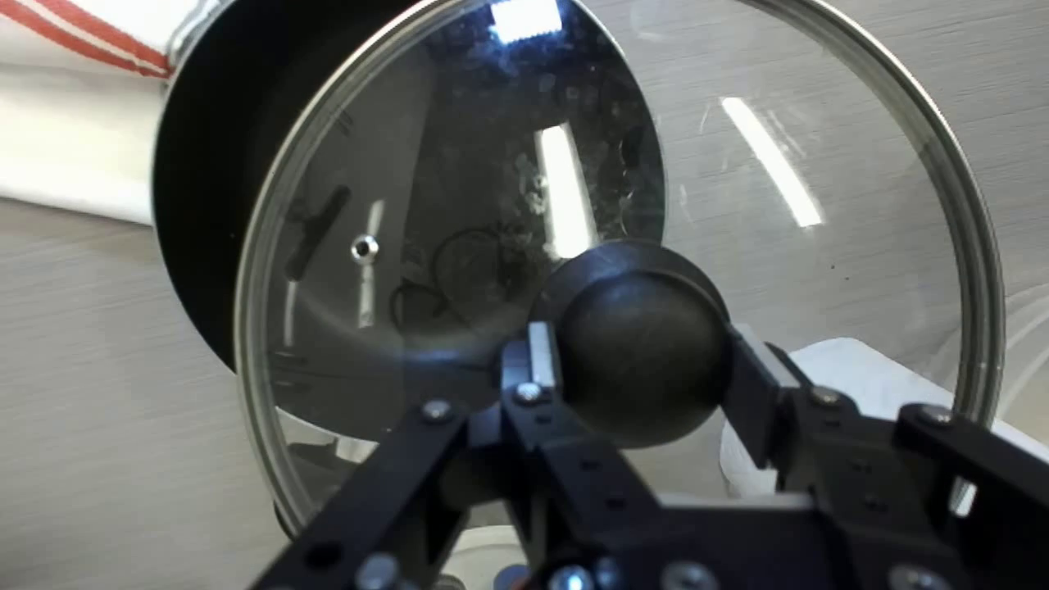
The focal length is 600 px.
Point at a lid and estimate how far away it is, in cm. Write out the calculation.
Pixel: (533, 129)
Edges: (239, 283), (968, 169)
Apparent span = √((968 − 239)² + (283 − 169)²) = 738 px
Real span ≈ 23.7 cm
Depth = focal length × real span / apparent span = 600 × 23.7 / 738 = 19.3 cm
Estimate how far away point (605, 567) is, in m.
0.079
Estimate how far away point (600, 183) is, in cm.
19.8
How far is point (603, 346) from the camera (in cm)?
15.0
